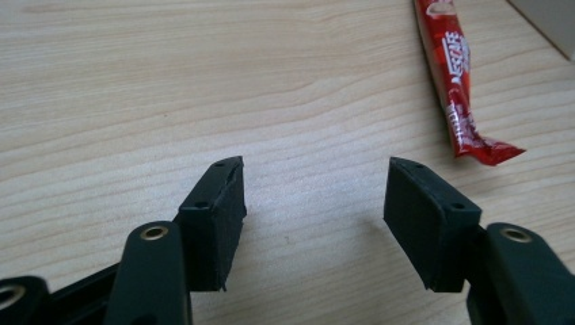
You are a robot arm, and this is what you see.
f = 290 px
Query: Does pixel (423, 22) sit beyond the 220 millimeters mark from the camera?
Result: No
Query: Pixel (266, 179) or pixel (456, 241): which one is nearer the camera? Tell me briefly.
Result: Between pixel (266, 179) and pixel (456, 241), the one more in the foreground is pixel (456, 241).
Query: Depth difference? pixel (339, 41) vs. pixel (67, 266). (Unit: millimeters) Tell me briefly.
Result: With pixel (67, 266) set to zero depth, pixel (339, 41) sits at 64 millimeters.
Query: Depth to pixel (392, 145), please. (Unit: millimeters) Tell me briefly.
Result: Measured from the camera, pixel (392, 145) is 132 millimeters away.
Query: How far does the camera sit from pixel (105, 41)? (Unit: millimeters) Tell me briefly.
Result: Measured from the camera, pixel (105, 41) is 160 millimeters away.
